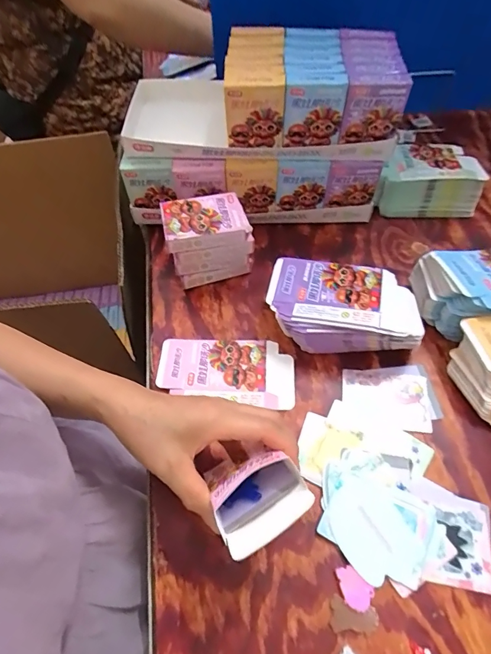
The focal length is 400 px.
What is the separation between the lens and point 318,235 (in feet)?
1.81

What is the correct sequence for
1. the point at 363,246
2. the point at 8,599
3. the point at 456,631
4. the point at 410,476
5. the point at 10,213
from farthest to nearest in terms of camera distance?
the point at 10,213, the point at 363,246, the point at 410,476, the point at 456,631, the point at 8,599

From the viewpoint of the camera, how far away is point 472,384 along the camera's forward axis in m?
0.40

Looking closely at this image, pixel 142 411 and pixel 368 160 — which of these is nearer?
pixel 142 411

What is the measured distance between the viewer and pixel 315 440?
15.56 inches

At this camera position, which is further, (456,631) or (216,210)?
(216,210)

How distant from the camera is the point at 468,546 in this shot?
0.34 metres

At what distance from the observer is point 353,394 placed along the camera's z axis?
423 mm

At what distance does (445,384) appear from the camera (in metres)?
0.43

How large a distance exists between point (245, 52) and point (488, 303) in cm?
38.1

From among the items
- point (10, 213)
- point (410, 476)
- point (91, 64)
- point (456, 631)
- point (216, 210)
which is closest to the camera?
point (456, 631)

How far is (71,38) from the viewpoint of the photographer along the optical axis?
73.4cm

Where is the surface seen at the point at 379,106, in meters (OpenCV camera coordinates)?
(0.147, -0.242, 0.435)

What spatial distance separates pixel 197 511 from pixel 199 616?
0.10 m

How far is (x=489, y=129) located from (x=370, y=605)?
2.355 ft

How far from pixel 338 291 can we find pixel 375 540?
0.24 meters

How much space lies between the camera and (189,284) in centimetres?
50.1

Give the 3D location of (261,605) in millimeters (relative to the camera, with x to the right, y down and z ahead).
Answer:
(13, 227, 323)

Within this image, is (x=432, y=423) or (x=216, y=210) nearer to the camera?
(x=432, y=423)

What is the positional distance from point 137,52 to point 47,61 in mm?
221

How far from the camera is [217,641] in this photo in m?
0.31

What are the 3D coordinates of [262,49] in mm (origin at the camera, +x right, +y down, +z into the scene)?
(19, -316, 453)

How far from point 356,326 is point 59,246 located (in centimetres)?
75.5
